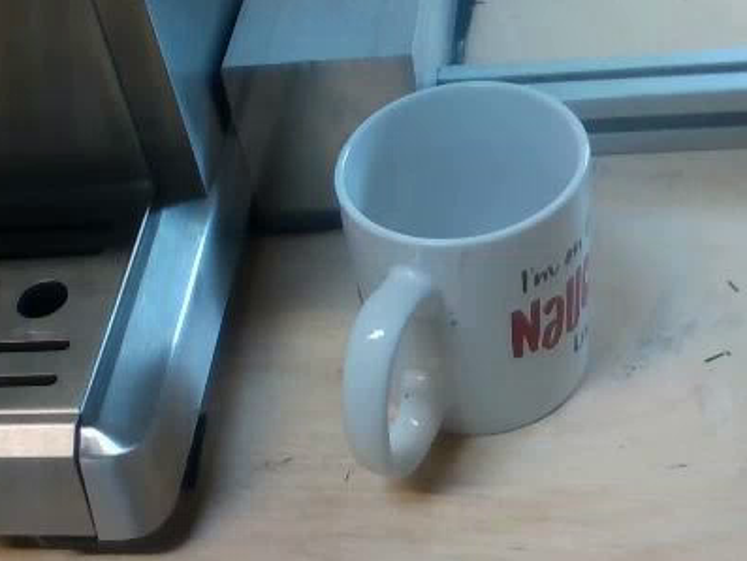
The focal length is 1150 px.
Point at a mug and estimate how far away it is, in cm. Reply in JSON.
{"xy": [463, 181], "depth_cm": 41.4}
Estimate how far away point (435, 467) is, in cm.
40.9
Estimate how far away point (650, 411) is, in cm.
40.9
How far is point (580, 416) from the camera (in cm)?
41.3
